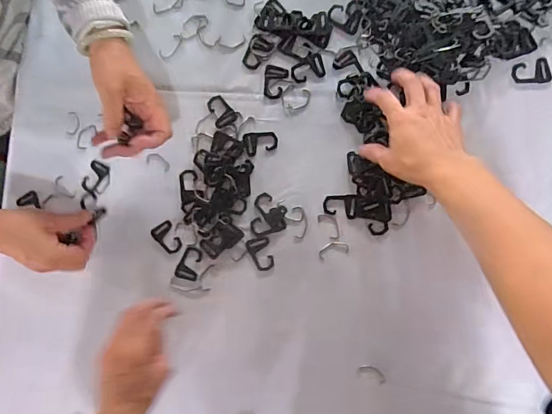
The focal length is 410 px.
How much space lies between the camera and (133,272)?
21.16 inches

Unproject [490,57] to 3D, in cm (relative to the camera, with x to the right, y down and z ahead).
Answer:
(25.5, -17.8, 49.3)

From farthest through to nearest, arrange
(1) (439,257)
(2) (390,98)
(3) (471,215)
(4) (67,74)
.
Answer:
(4) (67,74) → (1) (439,257) → (2) (390,98) → (3) (471,215)

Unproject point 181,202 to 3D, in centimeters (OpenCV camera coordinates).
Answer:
(-12.2, -0.6, 53.4)

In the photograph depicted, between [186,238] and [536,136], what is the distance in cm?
44.7

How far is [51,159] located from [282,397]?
434 millimetres

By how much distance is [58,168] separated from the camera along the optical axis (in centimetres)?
55.8

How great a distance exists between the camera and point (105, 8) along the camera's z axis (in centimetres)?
43.6

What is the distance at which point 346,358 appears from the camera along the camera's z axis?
496mm

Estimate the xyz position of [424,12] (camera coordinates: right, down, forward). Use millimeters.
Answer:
(174, -228, 486)

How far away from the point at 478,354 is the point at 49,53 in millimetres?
665

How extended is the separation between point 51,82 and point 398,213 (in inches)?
18.95

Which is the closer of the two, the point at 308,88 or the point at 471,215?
the point at 471,215

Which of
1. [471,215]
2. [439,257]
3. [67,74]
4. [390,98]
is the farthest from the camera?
[67,74]

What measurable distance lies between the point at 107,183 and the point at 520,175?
1.710ft

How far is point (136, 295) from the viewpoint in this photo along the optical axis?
0.534 meters

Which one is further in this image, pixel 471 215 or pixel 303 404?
pixel 303 404

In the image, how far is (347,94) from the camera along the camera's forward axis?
1.691 ft

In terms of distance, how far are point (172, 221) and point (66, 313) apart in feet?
0.635

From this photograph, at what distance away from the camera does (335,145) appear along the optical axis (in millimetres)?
515

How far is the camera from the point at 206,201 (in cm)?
52.7

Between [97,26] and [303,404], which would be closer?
[97,26]

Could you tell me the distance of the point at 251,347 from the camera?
0.516 metres
